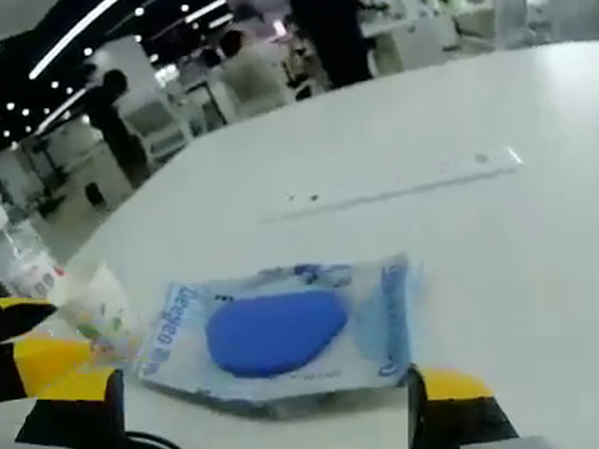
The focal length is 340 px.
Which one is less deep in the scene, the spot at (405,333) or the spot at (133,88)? the spot at (405,333)
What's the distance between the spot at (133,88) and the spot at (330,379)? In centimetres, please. 278.5 cm
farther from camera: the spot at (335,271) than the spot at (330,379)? yes
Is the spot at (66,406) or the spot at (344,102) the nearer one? the spot at (66,406)
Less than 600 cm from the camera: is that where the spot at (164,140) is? yes
